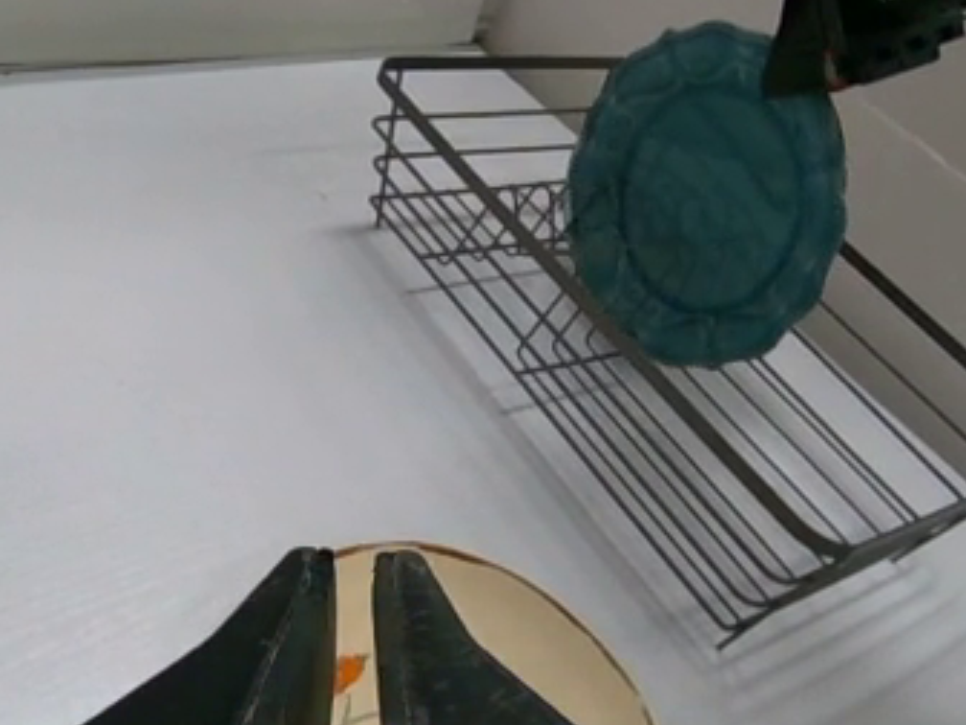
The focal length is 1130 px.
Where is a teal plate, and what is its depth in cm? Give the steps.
Position in the image: (708, 197)
Opposite edges: (705, 24), (705, 366)
Apparent size = 366 − 24 = 342 px
Actual size ≈ 19.8 cm
Depth = focal length × actual size / apparent size = 1130 × 19.8 / 342 = 65.4 cm
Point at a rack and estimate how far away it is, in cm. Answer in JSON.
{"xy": [760, 487], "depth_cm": 52.5}
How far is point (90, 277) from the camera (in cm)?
63.0
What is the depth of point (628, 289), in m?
0.706
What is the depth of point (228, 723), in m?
0.087
